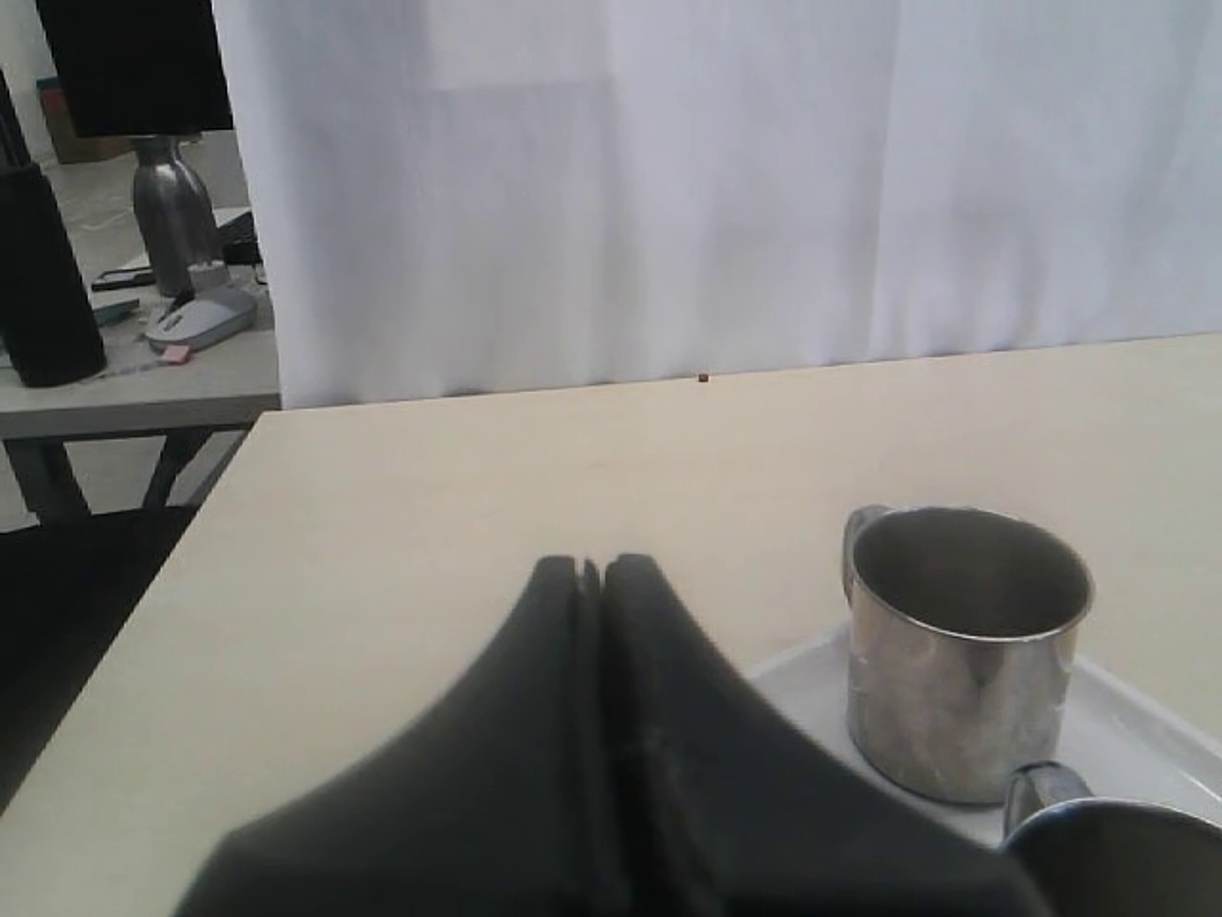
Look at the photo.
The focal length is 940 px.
Q: How long do you think the mug located at 969,600 is? Use centimeters.
A: 10.9
